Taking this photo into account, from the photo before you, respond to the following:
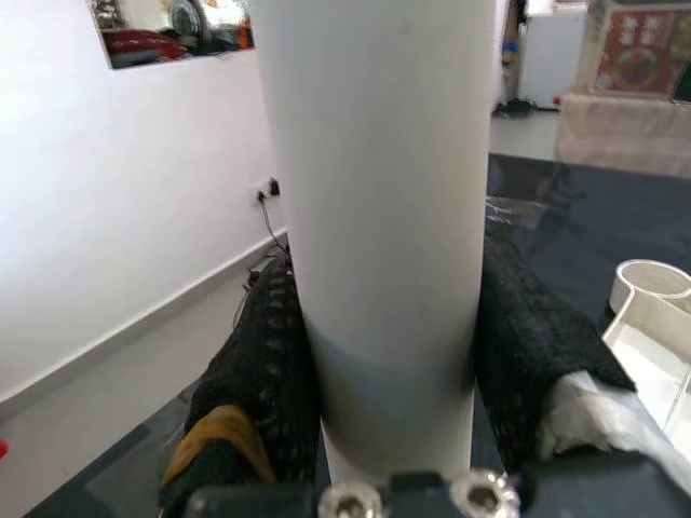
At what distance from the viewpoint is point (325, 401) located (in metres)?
0.078

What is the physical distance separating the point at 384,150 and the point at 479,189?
1.6cm

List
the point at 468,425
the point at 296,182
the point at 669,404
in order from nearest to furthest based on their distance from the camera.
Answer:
the point at 296,182, the point at 468,425, the point at 669,404

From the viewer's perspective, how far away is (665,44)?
89.5cm

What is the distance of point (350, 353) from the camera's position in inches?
2.65

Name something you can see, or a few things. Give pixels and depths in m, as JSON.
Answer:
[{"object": "leg", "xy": [378, 216], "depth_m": 0.058}]

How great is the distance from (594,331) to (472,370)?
2.1 centimetres

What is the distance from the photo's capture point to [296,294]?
7.5cm

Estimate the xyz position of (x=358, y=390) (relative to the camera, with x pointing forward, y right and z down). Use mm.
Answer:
(71, 2, 22)

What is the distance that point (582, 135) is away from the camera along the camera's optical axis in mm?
1021

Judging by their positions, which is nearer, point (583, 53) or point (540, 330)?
point (540, 330)

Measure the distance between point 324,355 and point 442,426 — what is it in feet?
0.085

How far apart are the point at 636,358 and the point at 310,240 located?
1.179 ft

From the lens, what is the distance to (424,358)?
0.067 metres

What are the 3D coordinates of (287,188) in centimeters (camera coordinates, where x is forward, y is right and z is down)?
(6.3, -0.9, -0.9)

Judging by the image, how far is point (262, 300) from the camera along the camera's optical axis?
7.3 cm

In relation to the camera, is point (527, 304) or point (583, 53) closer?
point (527, 304)

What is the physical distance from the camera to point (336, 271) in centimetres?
6.2
